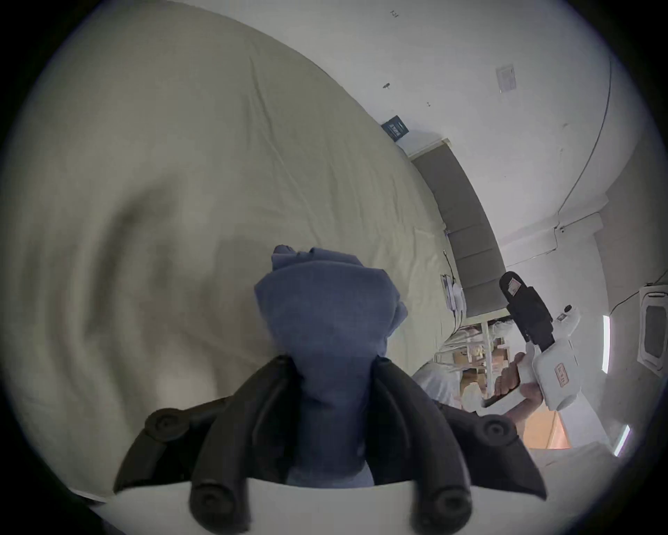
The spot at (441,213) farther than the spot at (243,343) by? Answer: Looks like 927 mm.
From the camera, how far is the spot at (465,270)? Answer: Roughly 941 mm.
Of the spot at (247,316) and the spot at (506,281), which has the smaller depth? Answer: The closer one is the spot at (247,316).
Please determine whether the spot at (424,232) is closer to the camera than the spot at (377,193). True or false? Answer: False.
